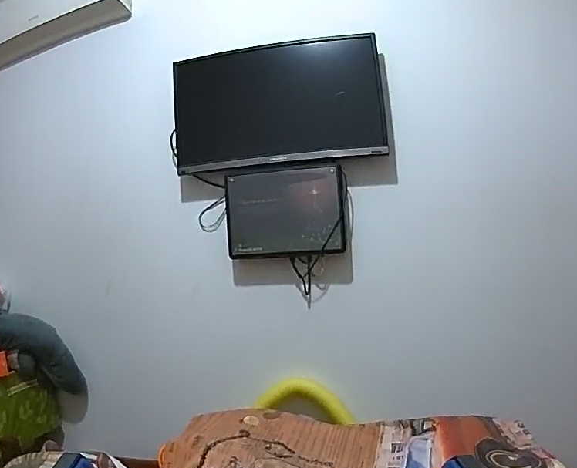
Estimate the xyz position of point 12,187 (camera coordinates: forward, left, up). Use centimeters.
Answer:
(189.7, 122.4, 26.4)

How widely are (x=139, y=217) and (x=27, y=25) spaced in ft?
3.508

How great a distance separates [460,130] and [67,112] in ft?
5.075

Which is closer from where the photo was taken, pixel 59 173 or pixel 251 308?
pixel 251 308

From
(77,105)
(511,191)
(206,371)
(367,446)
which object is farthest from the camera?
(77,105)

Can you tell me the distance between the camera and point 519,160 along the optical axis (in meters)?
1.506

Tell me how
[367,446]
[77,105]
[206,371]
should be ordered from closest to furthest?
[367,446]
[206,371]
[77,105]

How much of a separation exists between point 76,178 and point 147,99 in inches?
17.14

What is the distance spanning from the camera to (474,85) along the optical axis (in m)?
1.543

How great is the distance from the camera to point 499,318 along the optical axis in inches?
59.18

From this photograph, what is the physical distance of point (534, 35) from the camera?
4.929 ft

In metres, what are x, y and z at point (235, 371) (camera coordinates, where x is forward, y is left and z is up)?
(1.675, 0.192, -0.496)

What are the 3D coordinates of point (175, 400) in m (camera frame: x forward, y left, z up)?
(1.716, 0.436, -0.631)

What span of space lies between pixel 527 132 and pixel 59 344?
1.895 m

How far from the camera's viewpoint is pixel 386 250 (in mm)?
1587

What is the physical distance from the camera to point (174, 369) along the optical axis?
1.718 meters

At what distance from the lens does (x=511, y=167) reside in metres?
1.511

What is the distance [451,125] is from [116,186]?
1259mm

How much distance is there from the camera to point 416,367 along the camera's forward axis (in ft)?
5.098

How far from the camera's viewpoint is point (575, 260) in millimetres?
1454

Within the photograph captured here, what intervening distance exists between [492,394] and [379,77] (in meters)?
1.147

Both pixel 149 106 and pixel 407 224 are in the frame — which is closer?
pixel 407 224

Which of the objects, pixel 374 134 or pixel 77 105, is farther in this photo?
pixel 77 105
